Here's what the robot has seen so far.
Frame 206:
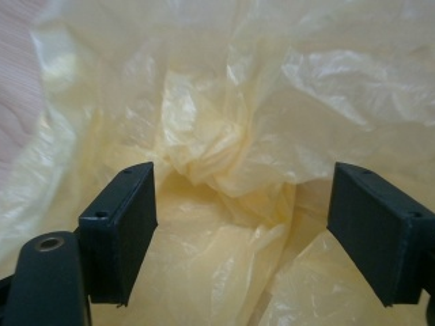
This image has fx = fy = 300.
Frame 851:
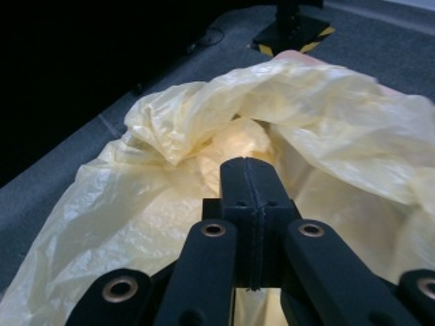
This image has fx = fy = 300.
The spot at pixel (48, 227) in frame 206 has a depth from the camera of 180 millimeters.
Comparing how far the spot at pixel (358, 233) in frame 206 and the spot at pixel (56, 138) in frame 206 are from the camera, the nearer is the spot at pixel (358, 233) in frame 206.
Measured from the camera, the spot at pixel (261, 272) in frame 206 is 160 millimeters away.
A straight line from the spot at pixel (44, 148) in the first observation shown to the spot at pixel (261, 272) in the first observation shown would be 163 millimeters long.
